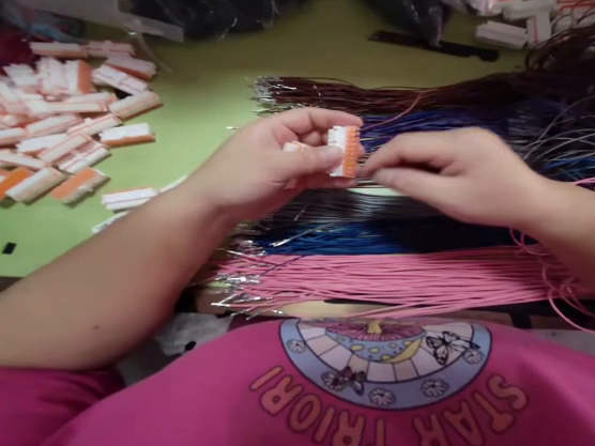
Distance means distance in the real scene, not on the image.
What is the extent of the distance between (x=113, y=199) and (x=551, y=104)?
41.4 cm

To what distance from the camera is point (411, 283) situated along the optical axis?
11.38 inches

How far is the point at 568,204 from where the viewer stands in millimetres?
170

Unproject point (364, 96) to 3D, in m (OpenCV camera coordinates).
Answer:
(0.068, -0.172, 0.325)

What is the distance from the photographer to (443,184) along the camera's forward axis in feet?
0.604

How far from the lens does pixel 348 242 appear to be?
12.04 inches

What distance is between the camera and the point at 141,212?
0.239m

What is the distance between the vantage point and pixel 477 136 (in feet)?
0.551

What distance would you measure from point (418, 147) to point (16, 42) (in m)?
0.438

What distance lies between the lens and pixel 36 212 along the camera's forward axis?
0.356 m

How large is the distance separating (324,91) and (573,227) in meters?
0.275

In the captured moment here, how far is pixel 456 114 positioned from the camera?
314mm

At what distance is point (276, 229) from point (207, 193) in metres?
0.100

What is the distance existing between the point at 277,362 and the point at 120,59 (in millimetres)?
400

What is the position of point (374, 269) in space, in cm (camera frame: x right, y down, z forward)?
(6.8, 5.4, 29.2)

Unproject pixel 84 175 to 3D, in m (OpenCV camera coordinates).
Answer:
(-0.190, -0.059, 0.337)

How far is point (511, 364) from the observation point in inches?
6.94
